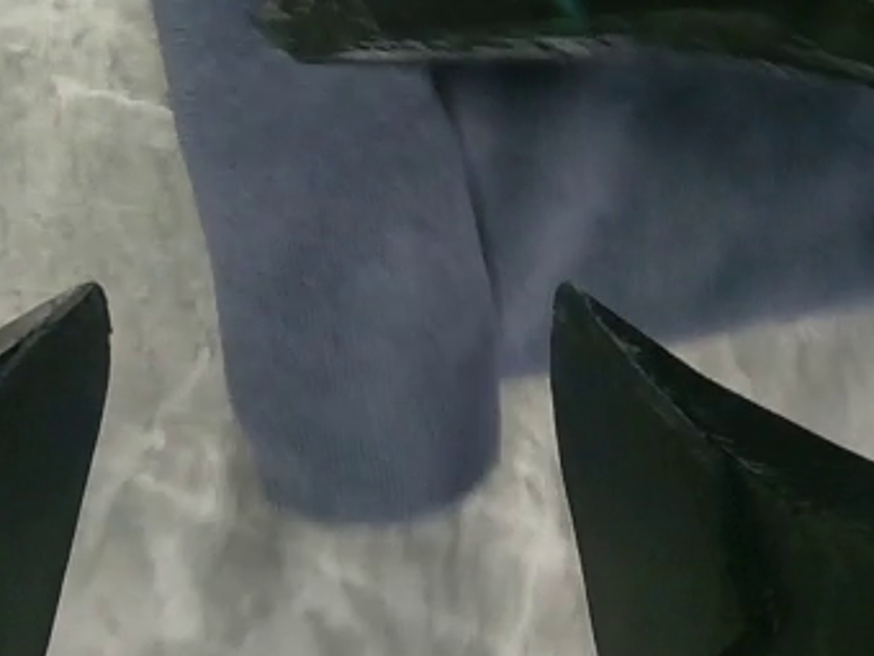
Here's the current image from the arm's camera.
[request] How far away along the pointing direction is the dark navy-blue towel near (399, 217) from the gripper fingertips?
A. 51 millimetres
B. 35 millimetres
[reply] B.
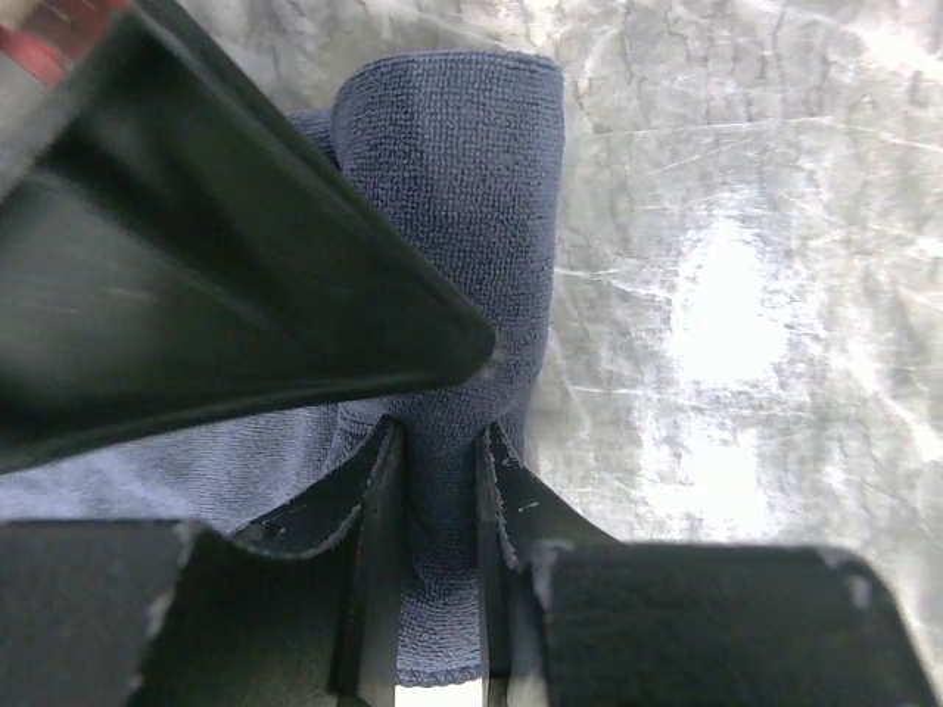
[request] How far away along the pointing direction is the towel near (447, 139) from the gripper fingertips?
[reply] 26 millimetres
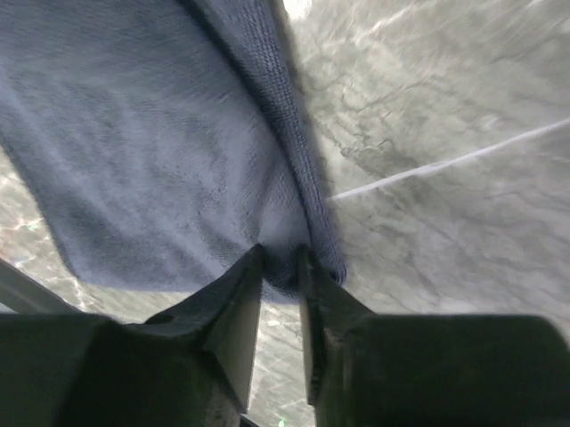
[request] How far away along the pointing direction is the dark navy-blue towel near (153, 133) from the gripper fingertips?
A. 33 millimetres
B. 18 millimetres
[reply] A.
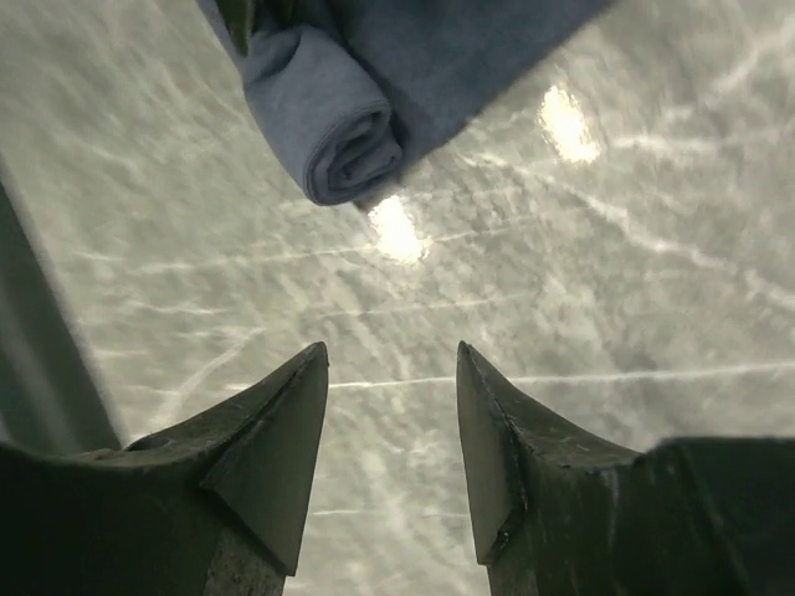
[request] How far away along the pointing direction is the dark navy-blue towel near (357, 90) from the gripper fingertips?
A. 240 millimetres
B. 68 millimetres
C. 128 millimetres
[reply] C.
